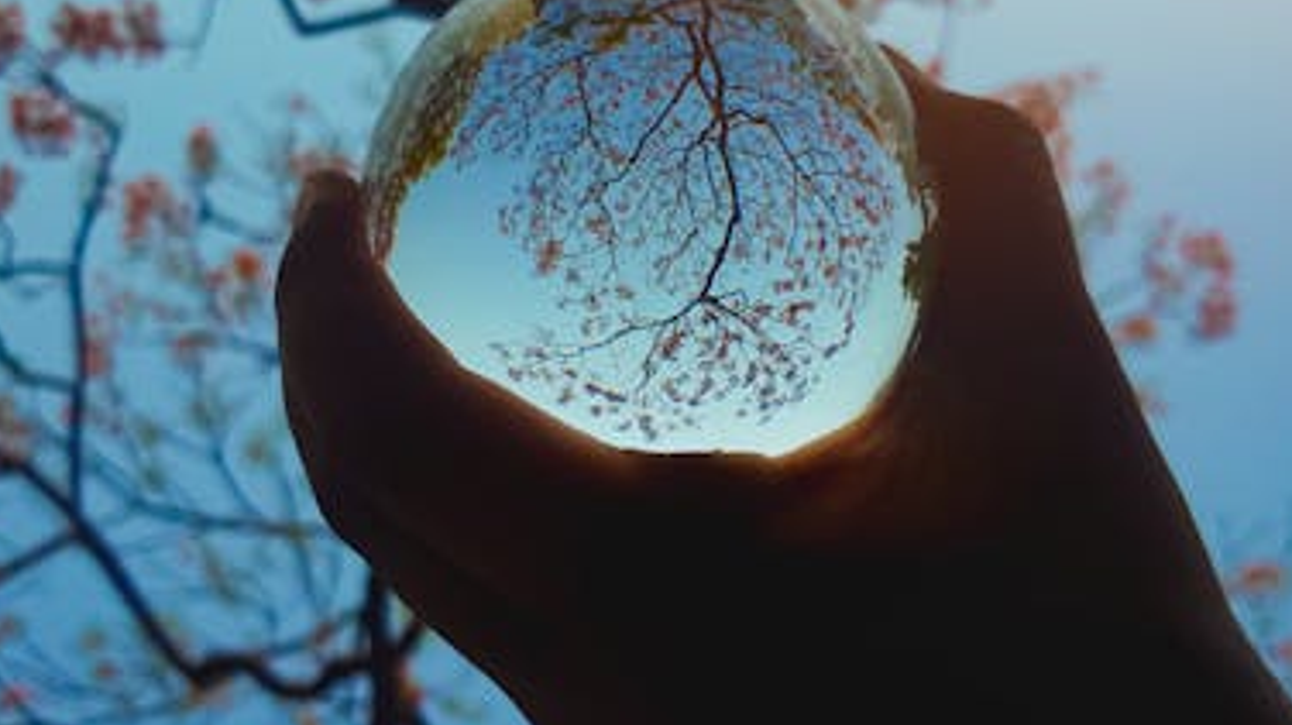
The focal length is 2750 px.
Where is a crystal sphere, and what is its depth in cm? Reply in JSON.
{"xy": [658, 194], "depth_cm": 38.5}
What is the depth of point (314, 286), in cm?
37.0
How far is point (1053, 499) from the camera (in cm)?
36.7
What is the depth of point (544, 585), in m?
0.359
